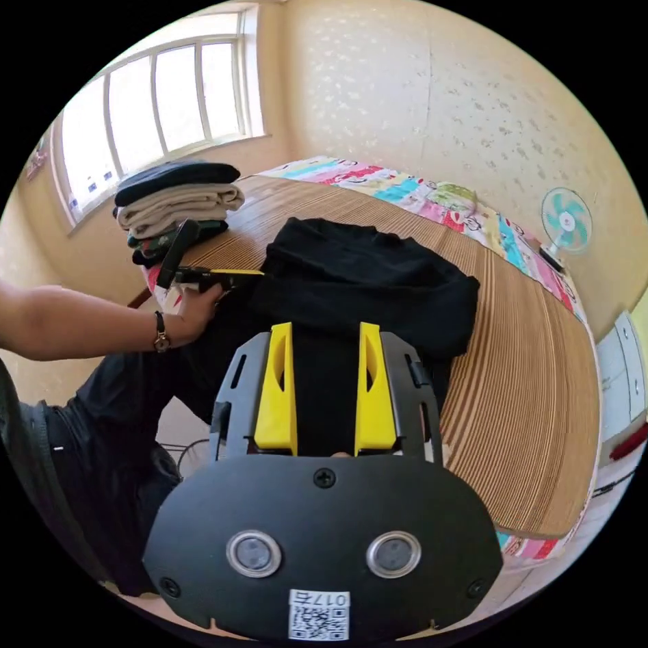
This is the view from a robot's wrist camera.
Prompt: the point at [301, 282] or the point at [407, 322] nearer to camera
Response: point at [407, 322]

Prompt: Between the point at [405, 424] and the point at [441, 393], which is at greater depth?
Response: point at [441, 393]

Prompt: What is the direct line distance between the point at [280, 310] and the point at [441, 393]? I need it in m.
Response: 0.278

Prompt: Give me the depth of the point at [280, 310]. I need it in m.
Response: 0.307

